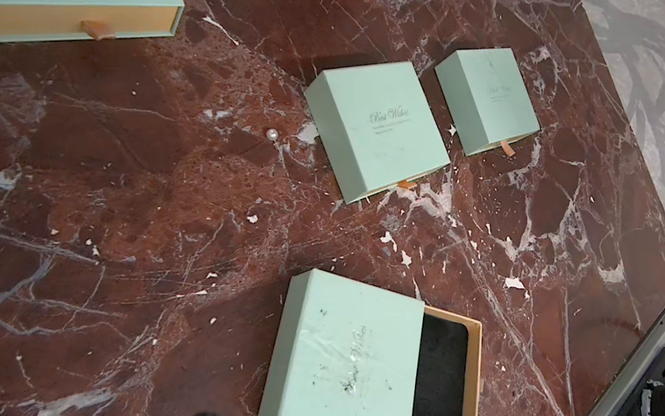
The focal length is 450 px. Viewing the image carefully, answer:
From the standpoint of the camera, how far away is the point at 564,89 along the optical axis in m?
0.559

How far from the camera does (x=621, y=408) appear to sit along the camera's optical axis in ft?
1.460

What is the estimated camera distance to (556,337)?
433 millimetres

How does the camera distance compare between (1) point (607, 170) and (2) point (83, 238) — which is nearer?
(2) point (83, 238)

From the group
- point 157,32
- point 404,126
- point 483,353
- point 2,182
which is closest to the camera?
point 2,182

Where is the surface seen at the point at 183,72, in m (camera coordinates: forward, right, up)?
(0.328, -0.094, 0.086)

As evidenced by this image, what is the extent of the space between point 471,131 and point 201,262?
0.261m

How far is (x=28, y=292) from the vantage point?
26.9 cm

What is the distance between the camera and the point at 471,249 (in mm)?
409

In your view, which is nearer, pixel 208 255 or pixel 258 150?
pixel 208 255

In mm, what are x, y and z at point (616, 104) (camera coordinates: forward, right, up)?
(622, 450, 154)

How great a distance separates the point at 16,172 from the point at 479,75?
1.151ft

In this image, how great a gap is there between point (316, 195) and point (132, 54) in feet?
0.468

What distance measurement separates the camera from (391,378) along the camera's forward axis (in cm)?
30.1

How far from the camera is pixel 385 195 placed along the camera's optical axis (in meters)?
0.378

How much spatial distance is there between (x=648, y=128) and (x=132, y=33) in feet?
2.413

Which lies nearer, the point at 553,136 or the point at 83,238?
the point at 83,238

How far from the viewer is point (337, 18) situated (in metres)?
0.400

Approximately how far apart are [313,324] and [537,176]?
0.330m

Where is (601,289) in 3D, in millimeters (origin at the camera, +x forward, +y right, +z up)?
(490, 326, -95)

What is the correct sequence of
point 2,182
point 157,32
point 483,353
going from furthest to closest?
point 483,353 > point 157,32 > point 2,182

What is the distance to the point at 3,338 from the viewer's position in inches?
10.28

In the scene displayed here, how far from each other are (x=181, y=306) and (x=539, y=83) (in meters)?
0.468
